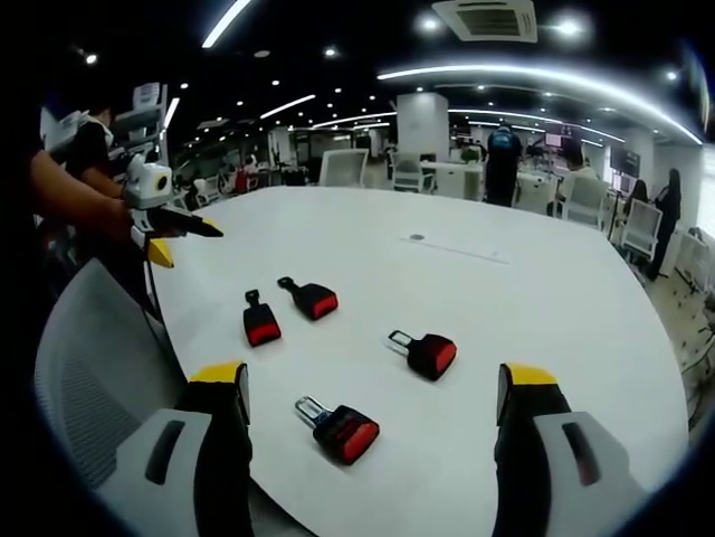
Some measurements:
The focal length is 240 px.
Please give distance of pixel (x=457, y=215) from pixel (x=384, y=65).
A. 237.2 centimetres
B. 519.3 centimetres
B
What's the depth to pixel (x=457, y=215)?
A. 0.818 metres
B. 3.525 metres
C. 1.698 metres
A
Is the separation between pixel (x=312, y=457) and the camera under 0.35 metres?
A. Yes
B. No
A
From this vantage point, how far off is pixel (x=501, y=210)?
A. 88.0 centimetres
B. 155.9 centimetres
A
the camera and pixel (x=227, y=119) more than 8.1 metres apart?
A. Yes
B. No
B
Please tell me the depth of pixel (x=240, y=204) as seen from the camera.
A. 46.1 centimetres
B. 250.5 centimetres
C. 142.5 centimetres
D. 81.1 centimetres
C
